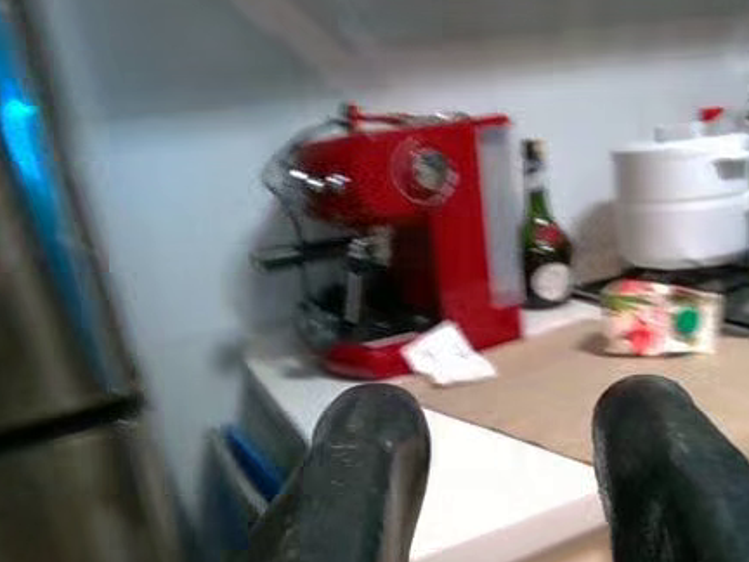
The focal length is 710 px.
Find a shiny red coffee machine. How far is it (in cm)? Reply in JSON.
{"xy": [420, 186], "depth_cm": 75.1}
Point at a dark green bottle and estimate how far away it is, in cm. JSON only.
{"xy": [548, 250], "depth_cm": 96.6}
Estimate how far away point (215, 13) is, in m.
0.838
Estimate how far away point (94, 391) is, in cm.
33.2
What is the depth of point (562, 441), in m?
0.577
